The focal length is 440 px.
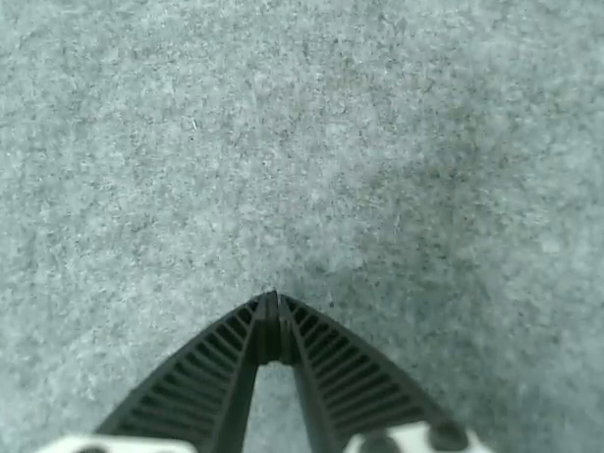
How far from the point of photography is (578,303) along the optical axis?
0.149 m

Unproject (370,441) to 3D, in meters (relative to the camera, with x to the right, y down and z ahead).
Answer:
(0.011, 0.034, 0.070)

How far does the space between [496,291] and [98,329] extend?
5.58 inches

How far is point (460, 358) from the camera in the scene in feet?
0.485

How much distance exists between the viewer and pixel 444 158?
16.8 cm

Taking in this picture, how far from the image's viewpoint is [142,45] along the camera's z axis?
0.640 feet

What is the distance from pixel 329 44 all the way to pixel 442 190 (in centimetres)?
7.8

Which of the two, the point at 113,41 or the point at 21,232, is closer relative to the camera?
the point at 21,232

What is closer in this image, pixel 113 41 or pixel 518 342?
pixel 518 342

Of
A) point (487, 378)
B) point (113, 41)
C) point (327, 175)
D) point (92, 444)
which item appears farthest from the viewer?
point (113, 41)

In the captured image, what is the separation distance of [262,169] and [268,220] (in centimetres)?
2.1

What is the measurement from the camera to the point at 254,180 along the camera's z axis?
17.3 centimetres

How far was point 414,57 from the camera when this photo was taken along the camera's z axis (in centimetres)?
18.2

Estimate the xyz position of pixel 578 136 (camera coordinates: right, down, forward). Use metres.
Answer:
(0.104, -0.034, 0.166)

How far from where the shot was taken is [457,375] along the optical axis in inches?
5.76

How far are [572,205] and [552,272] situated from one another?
2.6 cm

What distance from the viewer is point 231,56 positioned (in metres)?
0.190

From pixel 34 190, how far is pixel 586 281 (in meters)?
0.209

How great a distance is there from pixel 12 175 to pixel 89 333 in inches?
2.99

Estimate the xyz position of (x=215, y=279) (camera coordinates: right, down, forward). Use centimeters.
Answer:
(-3.2, 1.9, 16.3)

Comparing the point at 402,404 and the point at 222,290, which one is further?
the point at 222,290

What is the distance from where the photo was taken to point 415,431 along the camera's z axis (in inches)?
2.82

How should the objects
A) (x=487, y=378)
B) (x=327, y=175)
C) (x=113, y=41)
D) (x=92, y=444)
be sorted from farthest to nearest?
(x=113, y=41)
(x=327, y=175)
(x=487, y=378)
(x=92, y=444)
